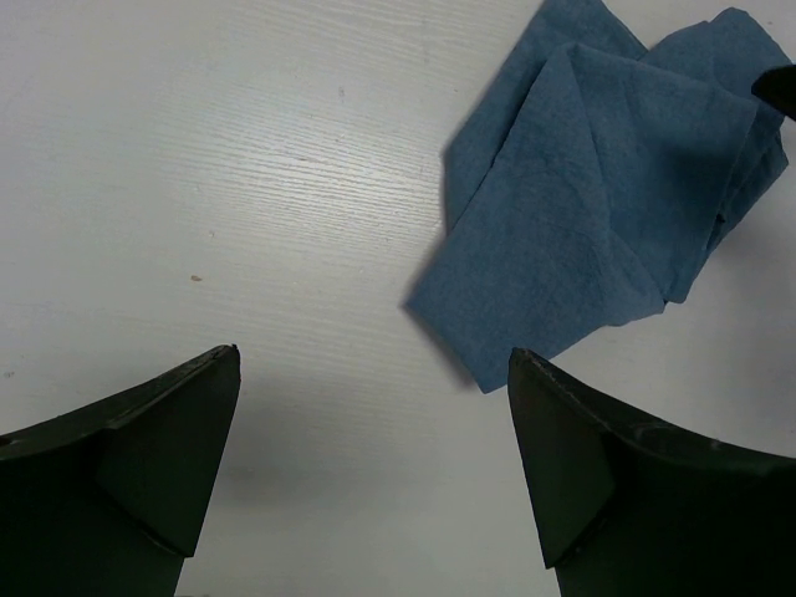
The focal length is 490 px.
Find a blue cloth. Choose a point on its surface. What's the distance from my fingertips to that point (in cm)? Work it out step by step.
Where the fingertips would meet: pixel (371, 358), depth ≈ 14.9 cm
Blue cloth: pixel (610, 158), depth ≈ 34.3 cm
Forward = object depth - fingertip depth = 34.3 - 14.9 = 19.4 cm
Right of the fingertips ≈ 16.2 cm
Down from the fingertips ≈ -11.9 cm
Straight-line distance = sqrt(forward^2 + right^2 + down^2) = sqrt(19.4^2 + 16.2^2 + (-11.9)^2) = 27.9 cm
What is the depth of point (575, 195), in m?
0.299
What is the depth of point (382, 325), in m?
0.333
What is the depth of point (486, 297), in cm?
32.1
